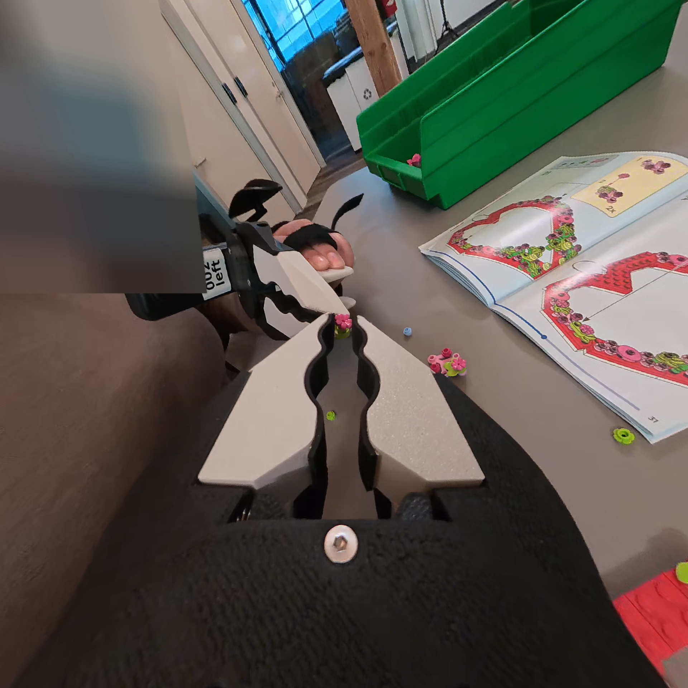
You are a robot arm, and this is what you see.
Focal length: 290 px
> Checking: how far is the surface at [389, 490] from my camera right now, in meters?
0.07
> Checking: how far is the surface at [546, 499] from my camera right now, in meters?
0.06
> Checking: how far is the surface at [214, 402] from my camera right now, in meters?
0.08
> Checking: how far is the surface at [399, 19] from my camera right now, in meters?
4.64
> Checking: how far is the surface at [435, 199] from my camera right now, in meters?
0.35
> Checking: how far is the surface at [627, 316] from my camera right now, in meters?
0.17
